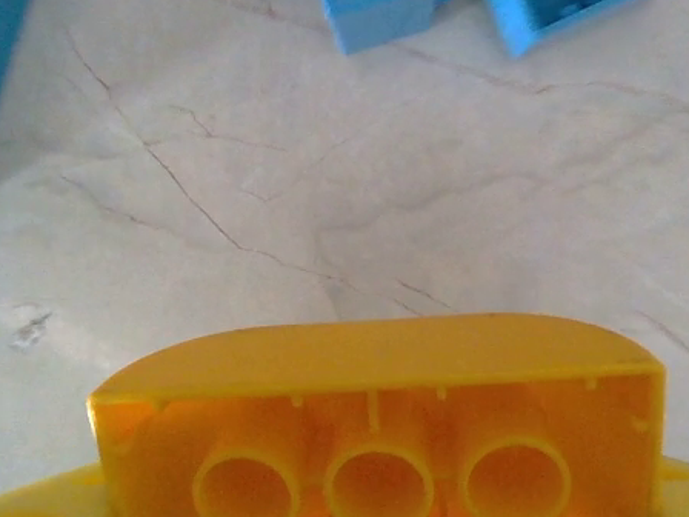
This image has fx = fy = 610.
How far are the spot at pixel (139, 76) and the table at pixel (349, 220) from each other? 5.6 cm
I want to know how far the spot at pixel (574, 426) is from the spot at pixel (209, 199). 9.2 cm
Is it more than 6 cm from the camera to the table at pixel (349, 220)? (Y/N) Y
Quick one: depth of the spot at pixel (79, 130)? 13.6 cm
Estimate depth: the spot at pixel (76, 120). 13.6 cm
Work out whether the spot at pixel (209, 199) or the spot at pixel (574, 426) is the more distant one. the spot at pixel (209, 199)
Not the pixel distance, the real one: how far is the spot at pixel (79, 130) from the spot at pixel (76, 120)? 0.2 cm
Depth of the spot at pixel (139, 76) from the viewer? 13.3 cm
